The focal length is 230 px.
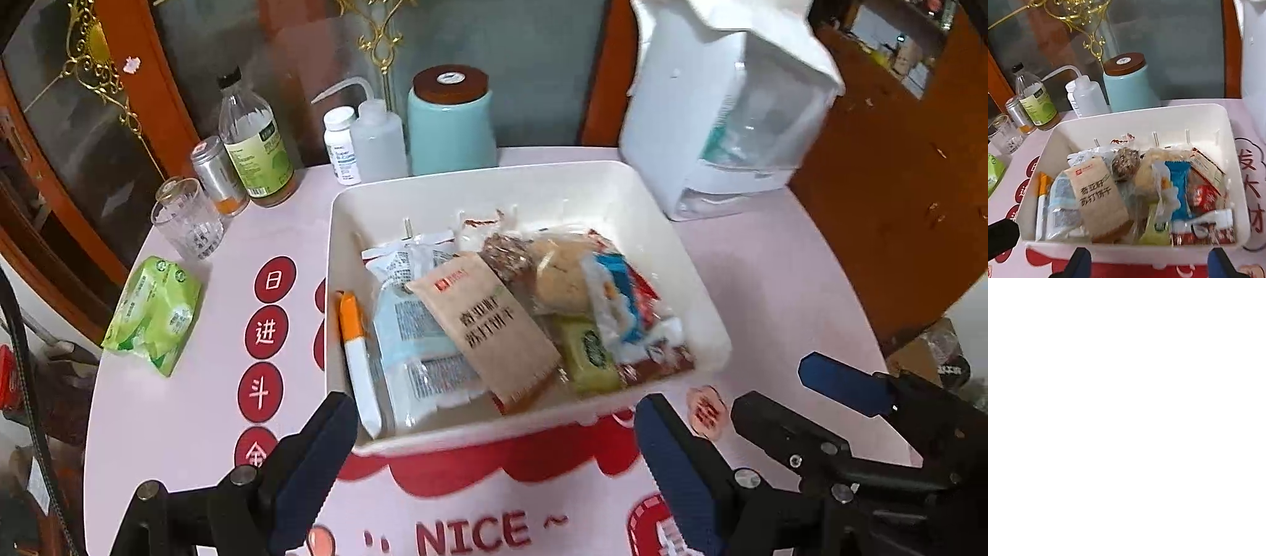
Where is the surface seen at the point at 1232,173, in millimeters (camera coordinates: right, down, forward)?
(143, 43, 286)

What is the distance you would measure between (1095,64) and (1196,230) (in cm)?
46.2

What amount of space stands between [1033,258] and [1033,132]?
373 mm

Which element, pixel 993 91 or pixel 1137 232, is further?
pixel 993 91

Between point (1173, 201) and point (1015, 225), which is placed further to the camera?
point (1173, 201)

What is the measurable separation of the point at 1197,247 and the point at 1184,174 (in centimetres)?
9.6

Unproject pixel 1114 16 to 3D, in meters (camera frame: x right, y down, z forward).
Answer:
(-0.033, -0.276, 0.463)

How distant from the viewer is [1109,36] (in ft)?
1.641

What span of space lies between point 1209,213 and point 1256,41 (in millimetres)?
263

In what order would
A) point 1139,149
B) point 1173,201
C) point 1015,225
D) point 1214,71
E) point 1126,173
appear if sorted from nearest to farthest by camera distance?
1. point 1015,225
2. point 1173,201
3. point 1126,173
4. point 1139,149
5. point 1214,71

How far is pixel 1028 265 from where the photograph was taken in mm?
326

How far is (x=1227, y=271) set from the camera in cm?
8.0

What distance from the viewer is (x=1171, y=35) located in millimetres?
473

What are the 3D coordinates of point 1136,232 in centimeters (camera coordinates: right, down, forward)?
(1.1, 12.2, 28.3)

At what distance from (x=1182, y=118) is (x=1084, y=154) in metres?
0.182

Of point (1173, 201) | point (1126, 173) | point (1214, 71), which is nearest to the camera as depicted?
point (1173, 201)

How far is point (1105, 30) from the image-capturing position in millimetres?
489

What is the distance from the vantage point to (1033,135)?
60.7cm

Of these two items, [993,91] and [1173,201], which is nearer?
[1173,201]

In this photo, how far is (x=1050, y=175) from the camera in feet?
1.269

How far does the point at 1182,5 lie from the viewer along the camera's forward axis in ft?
1.368

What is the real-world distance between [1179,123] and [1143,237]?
20.8cm

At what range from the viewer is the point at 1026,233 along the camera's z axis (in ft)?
0.988
